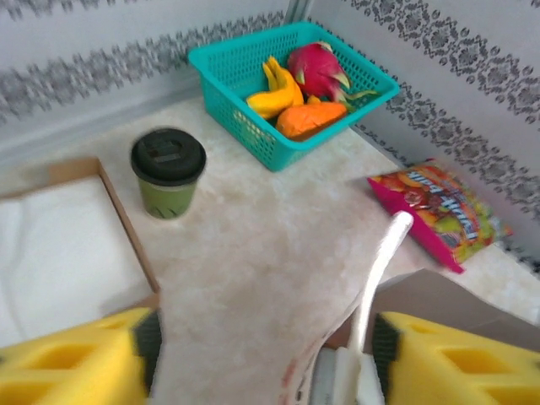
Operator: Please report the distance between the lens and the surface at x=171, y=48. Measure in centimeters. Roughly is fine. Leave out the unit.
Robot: 58
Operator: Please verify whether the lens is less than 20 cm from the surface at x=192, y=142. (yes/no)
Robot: No.
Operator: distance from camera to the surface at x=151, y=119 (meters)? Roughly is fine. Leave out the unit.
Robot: 0.58
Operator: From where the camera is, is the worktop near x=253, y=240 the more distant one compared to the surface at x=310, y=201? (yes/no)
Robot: No.
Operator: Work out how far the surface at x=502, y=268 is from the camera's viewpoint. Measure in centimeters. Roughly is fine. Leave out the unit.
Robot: 59
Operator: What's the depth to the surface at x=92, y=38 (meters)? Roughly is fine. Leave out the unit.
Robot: 0.47
